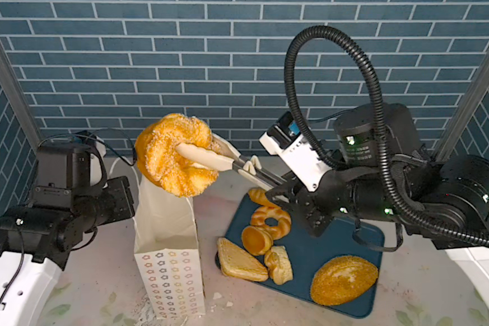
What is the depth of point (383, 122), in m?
0.377
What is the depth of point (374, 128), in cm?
38.9
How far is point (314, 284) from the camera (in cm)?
94.4
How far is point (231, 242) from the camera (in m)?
1.006
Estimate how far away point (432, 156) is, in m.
1.287
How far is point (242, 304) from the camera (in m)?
0.946
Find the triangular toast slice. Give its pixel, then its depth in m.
(234, 262), 0.948 m
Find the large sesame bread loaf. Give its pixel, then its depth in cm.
(339, 280), 92.0 cm
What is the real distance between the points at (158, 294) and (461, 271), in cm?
56.7
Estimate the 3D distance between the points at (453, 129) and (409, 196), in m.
0.934
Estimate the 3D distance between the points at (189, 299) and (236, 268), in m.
0.138
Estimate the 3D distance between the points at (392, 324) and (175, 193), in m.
0.617
